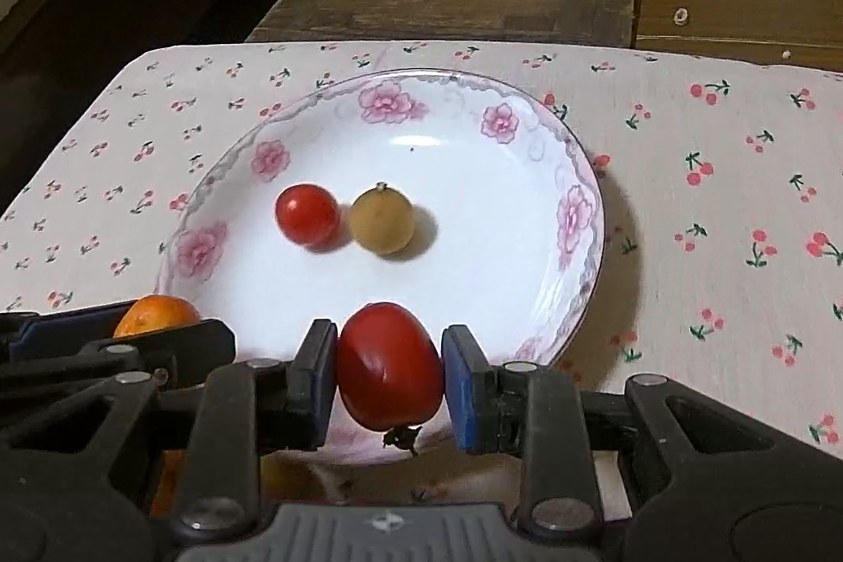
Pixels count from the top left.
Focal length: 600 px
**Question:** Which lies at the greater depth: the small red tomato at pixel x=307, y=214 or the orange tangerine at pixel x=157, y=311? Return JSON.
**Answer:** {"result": "small red tomato"}

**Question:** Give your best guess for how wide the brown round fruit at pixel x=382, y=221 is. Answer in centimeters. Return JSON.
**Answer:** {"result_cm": 3.0}

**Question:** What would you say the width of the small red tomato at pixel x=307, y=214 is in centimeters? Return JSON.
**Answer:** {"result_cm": 3.0}

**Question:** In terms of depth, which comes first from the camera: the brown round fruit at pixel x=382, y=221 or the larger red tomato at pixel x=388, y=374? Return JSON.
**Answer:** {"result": "larger red tomato"}

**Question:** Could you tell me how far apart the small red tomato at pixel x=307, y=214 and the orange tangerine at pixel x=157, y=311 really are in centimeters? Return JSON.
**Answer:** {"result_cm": 9.1}

